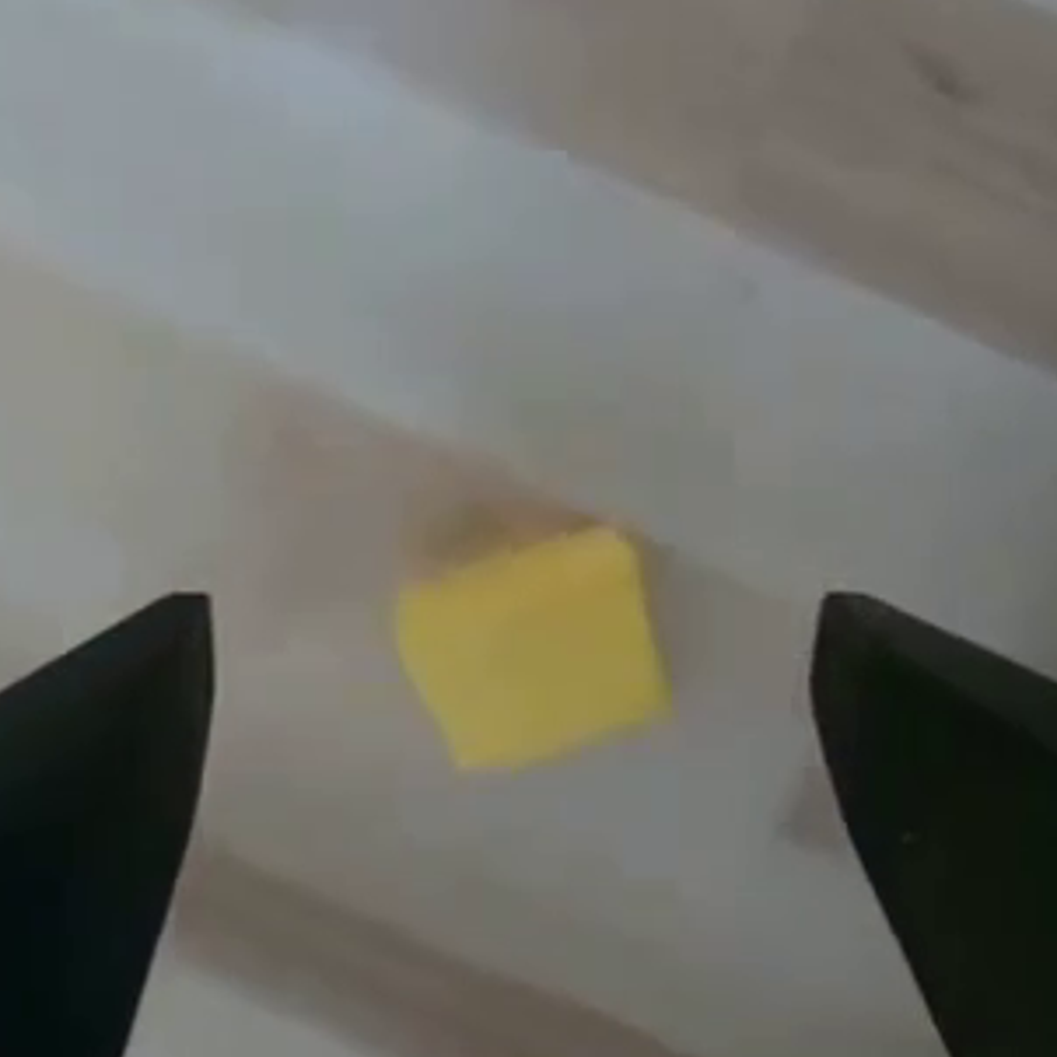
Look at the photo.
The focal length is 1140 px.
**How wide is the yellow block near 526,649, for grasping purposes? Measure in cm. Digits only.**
3.5

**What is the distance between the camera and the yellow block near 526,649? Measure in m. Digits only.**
0.158

